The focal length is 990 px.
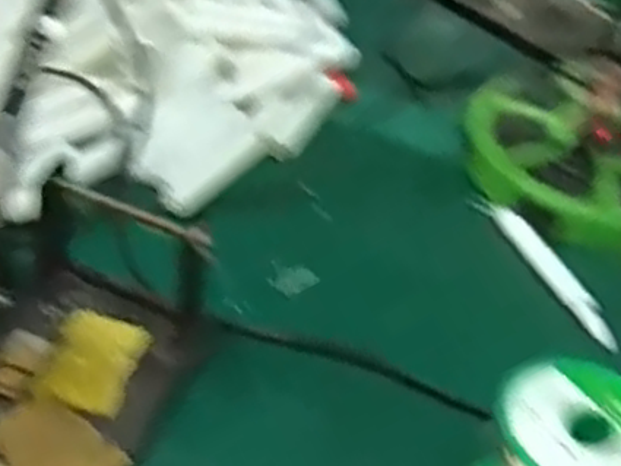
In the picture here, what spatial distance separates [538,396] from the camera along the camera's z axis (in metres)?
0.435

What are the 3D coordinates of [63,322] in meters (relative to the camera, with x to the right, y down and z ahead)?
(-0.127, 0.047, 0.500)

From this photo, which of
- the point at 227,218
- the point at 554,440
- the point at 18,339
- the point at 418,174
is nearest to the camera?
the point at 554,440

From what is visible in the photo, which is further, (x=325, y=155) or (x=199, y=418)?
(x=325, y=155)

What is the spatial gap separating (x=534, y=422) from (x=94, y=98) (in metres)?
0.335

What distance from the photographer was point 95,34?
0.659 m

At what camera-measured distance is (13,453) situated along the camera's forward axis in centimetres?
43.8

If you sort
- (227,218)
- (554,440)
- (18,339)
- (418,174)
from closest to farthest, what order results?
(554,440) → (18,339) → (227,218) → (418,174)

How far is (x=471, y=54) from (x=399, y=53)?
52 millimetres

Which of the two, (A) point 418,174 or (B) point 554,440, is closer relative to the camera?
(B) point 554,440

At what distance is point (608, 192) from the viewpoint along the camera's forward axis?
608mm

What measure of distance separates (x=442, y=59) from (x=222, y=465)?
15.68 inches

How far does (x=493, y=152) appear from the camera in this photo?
0.643 m

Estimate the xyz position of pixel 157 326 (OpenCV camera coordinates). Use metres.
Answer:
(-0.080, 0.049, 0.513)

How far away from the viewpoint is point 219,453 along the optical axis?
47.5 cm

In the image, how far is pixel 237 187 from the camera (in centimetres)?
62.1

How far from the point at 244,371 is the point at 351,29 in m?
0.349

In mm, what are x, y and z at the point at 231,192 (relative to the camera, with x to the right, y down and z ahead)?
(-49, -25, 616)

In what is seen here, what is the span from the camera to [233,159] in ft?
2.084

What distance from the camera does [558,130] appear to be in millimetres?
645

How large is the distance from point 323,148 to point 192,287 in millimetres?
160

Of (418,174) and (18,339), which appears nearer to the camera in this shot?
(18,339)
